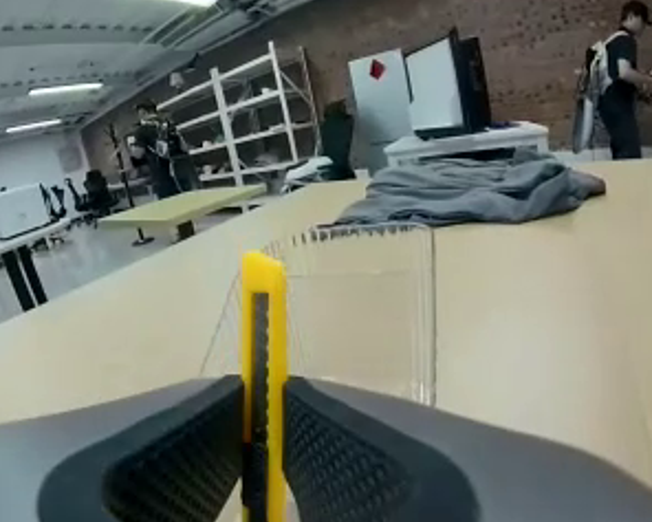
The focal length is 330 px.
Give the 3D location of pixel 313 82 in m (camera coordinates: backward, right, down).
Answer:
(-3.967, -0.110, -2.315)

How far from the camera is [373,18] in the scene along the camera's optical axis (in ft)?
10.65

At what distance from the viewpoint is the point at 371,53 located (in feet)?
11.34

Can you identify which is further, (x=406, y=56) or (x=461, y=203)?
(x=406, y=56)

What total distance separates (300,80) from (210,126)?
5.122ft

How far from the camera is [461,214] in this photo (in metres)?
0.48

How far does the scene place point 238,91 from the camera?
13.976ft

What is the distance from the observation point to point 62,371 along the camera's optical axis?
28.2 centimetres

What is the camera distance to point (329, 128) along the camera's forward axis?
9.251 feet

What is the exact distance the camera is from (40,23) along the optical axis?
2355 mm

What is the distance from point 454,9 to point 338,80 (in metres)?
1.59

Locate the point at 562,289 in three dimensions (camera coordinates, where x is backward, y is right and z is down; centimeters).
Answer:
(-28.9, 22.2, 3.1)

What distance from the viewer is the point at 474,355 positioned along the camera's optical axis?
0.24 metres

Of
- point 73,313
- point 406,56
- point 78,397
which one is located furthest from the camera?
point 406,56

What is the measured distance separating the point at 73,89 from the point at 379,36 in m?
4.63

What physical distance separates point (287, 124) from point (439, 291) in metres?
3.83

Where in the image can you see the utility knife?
(261, 397)

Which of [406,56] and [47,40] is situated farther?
[47,40]
